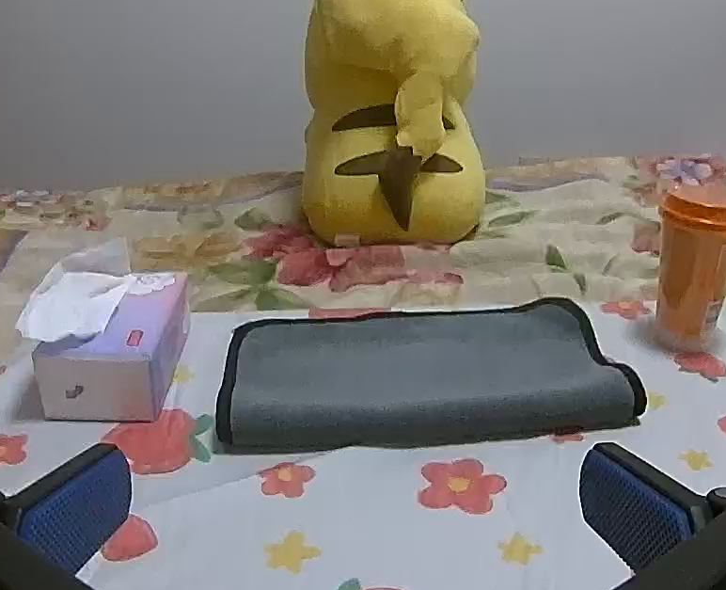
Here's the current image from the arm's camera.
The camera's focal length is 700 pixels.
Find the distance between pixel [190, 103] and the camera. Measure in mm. 1784
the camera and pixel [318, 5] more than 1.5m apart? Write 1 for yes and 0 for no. 0
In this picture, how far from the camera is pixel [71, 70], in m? 1.707
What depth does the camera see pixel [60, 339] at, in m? 0.466
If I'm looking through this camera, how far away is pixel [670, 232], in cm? 55.5
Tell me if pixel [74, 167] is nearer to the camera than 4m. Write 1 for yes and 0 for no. 1
